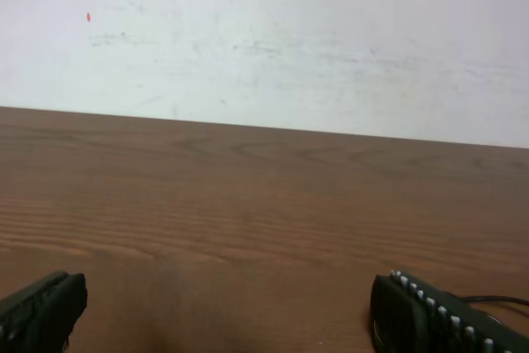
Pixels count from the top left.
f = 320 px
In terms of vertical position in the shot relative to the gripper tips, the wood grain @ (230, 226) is further up.
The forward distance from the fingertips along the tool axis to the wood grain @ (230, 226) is 23.4 centimeters.
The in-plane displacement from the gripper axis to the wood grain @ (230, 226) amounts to 0.1 centimeters left and 14.2 centimeters down.
